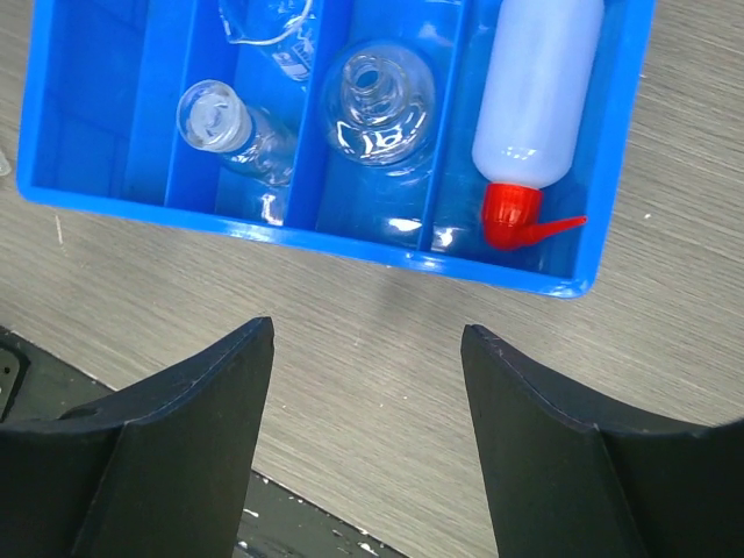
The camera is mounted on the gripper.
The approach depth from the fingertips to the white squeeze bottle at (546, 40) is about 179 mm.
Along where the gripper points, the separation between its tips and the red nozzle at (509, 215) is 118 mm.
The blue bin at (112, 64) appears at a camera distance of 327 mm.
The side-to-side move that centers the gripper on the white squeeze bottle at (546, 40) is 98 mm right.
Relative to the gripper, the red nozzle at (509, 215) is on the right.
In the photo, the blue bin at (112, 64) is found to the left of the gripper.
